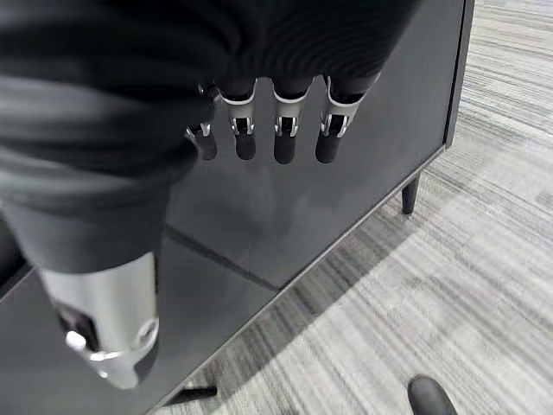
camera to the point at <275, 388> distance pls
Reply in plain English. In camera coordinates, the point at <275, 388> has a depth of 62.8 cm.
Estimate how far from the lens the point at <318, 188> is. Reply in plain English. Along the camera's viewing axis, the point at <318, 188> is 34.3 cm out.
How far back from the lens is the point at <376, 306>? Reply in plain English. The distance from the camera to the point at <376, 306> comes out to 61.9 cm.
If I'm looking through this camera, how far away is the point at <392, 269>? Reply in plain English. The scene depth at the point at <392, 269> is 64.3 cm.
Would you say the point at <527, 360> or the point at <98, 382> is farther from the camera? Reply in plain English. Comparing the point at <98, 382> and the point at <527, 360>, the more distant object is the point at <527, 360>.
